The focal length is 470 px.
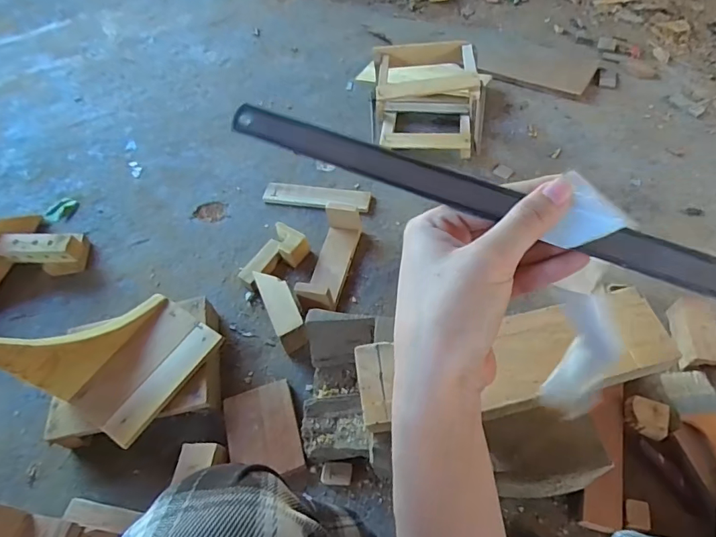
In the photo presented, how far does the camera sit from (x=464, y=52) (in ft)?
3.26

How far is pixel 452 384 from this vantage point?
0.20m

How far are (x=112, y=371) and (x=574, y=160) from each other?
101.4 cm

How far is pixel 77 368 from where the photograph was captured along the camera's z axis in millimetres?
732

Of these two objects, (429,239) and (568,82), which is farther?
(568,82)

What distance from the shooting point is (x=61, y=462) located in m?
0.78

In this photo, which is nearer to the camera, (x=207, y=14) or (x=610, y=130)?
(x=610, y=130)

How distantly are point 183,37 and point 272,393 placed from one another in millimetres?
1287

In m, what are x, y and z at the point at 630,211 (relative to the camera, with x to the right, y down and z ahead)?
(0.580, -0.120, 0.941)

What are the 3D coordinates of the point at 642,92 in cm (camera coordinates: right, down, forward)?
(74.4, -45.9, 115.4)

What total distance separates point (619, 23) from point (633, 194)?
2.375 ft

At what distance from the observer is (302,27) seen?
1498 millimetres

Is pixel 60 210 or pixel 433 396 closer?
pixel 433 396

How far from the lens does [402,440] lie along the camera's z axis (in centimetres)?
21.3

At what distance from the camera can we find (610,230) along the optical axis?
0.21 metres

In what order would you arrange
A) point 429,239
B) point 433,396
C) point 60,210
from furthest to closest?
1. point 60,210
2. point 429,239
3. point 433,396

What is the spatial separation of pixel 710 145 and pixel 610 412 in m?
0.76

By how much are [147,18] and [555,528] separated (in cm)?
185.6

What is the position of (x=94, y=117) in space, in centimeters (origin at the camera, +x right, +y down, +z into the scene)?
(-70.4, -40.7, 132.7)

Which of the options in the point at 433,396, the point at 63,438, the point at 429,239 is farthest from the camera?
the point at 63,438

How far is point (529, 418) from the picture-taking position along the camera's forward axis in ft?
1.91

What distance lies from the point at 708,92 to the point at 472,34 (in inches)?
25.41

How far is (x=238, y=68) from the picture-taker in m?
1.40
